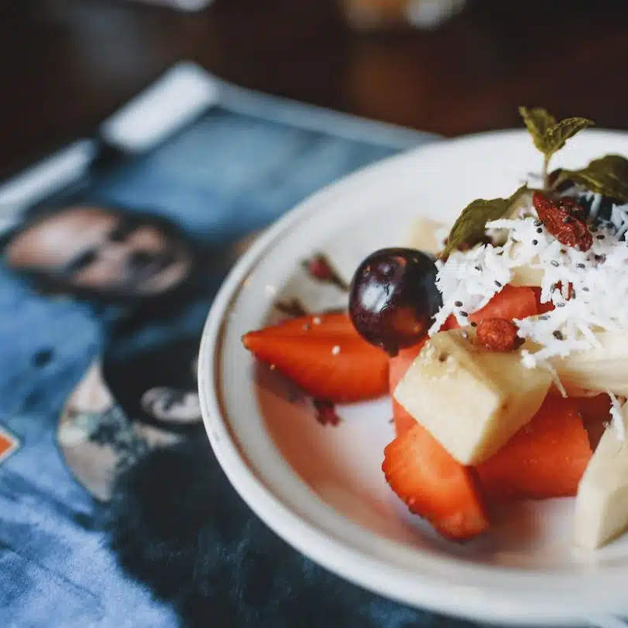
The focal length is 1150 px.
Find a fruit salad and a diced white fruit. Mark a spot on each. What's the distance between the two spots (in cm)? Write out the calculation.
Fruit salad: at (565, 347), depth ~ 25.9 cm
Diced white fruit: at (471, 395), depth ~ 24.8 cm
Gap across the image ~ 2.4 cm
Depth gap = 25.9 - 24.8 = 1.1 cm
Distance = sqrt(gap across the image**2 + depth gap**2) = sqrt(2.4**2 + 1.1**2) = 2.6 cm
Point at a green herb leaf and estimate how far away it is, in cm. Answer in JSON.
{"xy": [613, 180], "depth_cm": 28.6}
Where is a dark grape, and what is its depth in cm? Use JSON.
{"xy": [394, 298], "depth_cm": 27.5}
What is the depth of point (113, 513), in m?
0.289
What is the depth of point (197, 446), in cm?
30.8
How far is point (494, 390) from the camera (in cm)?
24.6
